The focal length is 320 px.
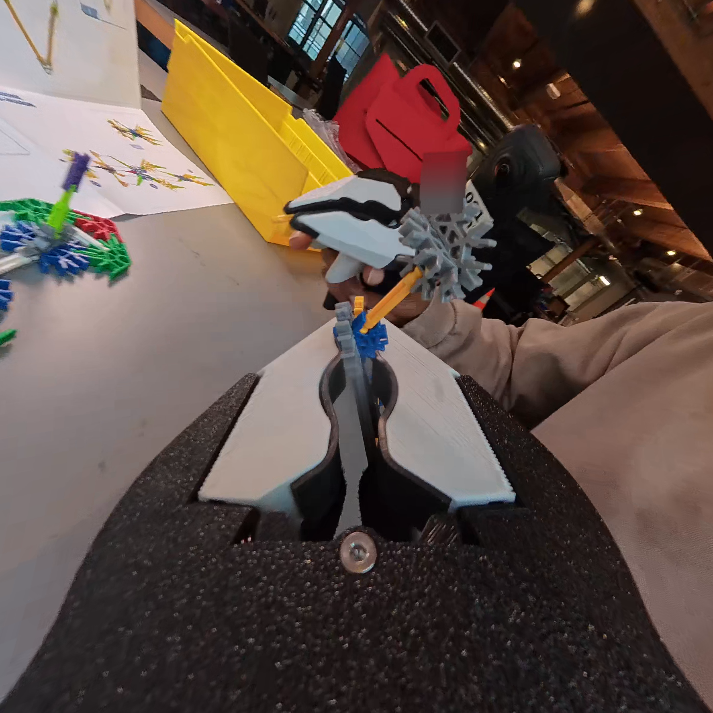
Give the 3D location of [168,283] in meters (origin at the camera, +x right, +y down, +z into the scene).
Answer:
(-0.141, -0.056, 0.245)

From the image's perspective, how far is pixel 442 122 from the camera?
835 millimetres

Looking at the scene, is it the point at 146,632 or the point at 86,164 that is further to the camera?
the point at 86,164

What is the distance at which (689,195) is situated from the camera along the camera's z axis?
10.406 feet

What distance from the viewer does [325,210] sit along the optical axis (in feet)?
0.589

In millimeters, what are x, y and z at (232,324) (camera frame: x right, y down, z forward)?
(-99, -27, 261)

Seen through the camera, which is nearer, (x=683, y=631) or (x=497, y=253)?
(x=683, y=631)

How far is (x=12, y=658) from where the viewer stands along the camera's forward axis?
103 mm

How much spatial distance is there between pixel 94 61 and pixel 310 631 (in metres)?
0.498

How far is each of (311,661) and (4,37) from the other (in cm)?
45.9

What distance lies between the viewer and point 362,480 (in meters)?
0.195

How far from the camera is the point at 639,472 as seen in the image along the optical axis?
242 mm

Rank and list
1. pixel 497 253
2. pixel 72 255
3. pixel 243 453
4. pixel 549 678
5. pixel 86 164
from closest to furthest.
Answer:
pixel 549 678
pixel 243 453
pixel 86 164
pixel 72 255
pixel 497 253

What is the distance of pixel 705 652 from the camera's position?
16.6 cm

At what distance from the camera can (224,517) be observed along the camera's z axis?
62mm

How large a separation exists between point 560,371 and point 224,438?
1.326ft

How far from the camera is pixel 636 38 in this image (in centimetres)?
264.4

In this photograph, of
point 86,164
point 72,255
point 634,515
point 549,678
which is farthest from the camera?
point 634,515

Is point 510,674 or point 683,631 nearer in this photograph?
point 510,674

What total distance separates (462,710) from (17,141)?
0.382 m

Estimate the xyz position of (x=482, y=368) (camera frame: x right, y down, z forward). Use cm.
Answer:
(16.1, 1.4, 41.0)

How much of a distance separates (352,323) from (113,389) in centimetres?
14.6

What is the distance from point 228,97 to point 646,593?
0.574 m
